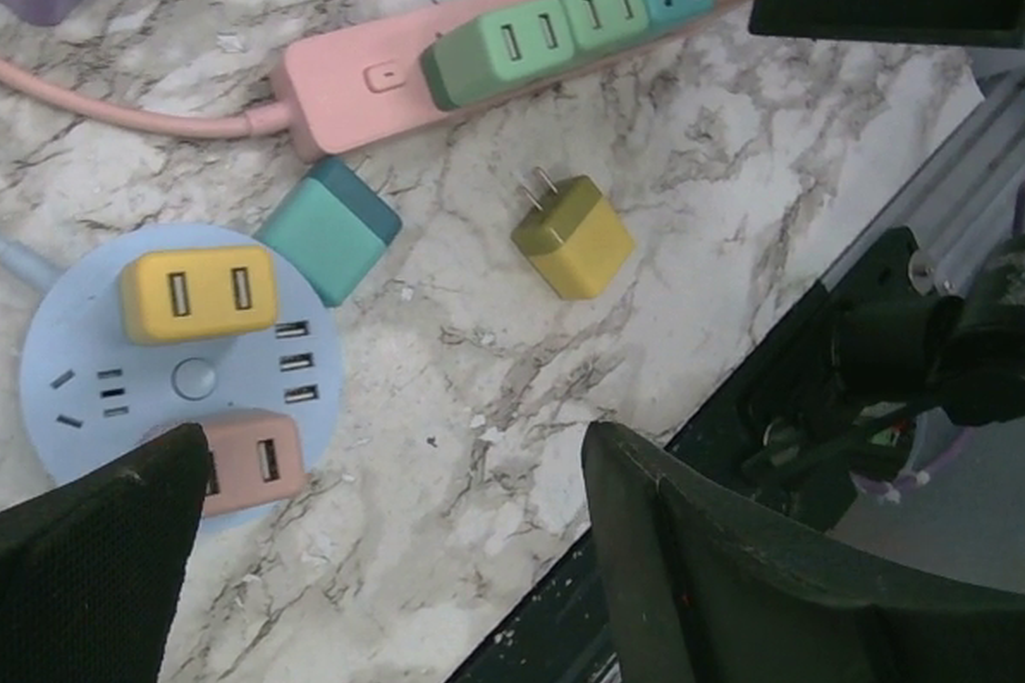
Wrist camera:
How broad is the teal plug located at (331, 227)? Give it in centimetres. Roughly is fine.

4

Give the depth of the pink power strip relative to the camera. Give it in centimetres. Roughly is fine.

29

Which is at less depth: the round blue socket located at (107, 387) or the teal plug located at (331, 227)?

round blue socket

